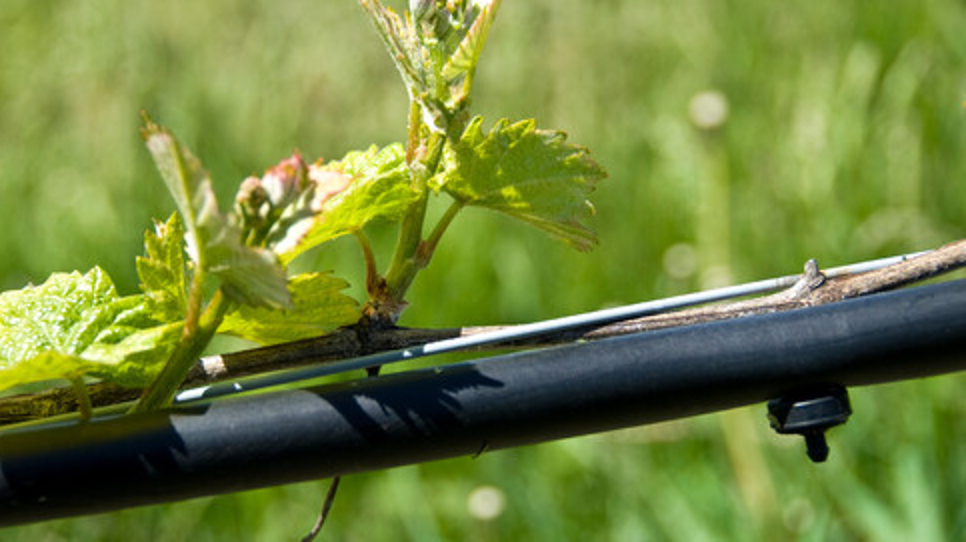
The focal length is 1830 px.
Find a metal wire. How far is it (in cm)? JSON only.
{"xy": [529, 329], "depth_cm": 36.5}
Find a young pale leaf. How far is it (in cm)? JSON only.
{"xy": [55, 343], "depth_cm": 35.9}
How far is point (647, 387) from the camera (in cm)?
34.4
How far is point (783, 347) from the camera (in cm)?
34.6
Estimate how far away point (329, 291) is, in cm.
36.4
